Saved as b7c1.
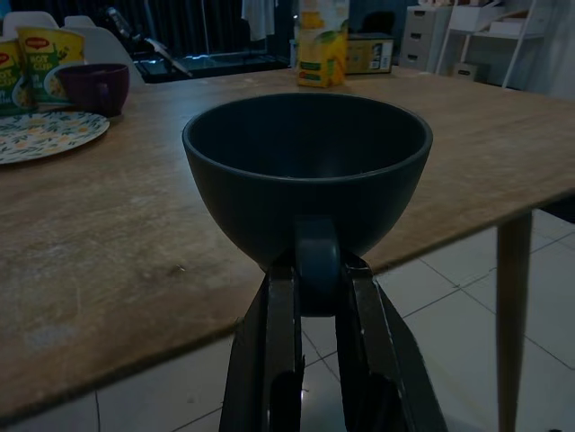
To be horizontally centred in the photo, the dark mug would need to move right.
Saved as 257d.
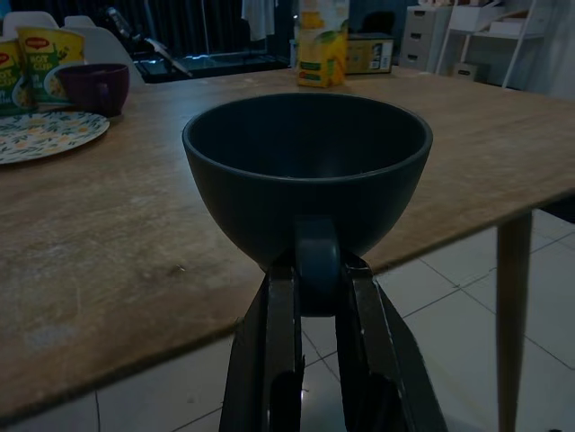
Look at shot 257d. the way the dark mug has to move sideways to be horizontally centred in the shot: right.
